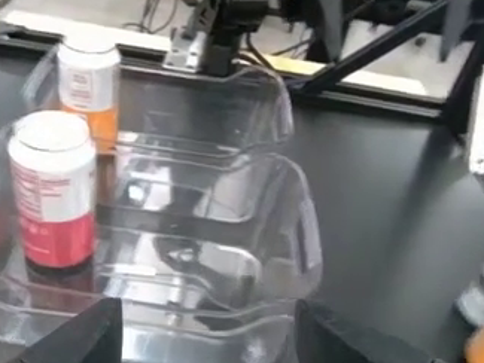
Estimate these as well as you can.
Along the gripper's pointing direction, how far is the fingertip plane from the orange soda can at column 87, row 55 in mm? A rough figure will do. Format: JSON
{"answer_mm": 419}
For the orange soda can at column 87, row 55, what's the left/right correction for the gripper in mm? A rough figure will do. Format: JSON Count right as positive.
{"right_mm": -97}
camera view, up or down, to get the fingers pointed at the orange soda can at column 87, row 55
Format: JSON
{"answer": "up"}
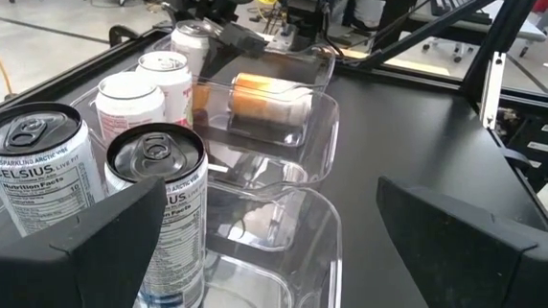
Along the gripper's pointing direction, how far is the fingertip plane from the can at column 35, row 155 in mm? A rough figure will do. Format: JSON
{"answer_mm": 54}
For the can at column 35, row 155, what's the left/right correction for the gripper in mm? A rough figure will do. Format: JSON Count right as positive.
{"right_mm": -121}
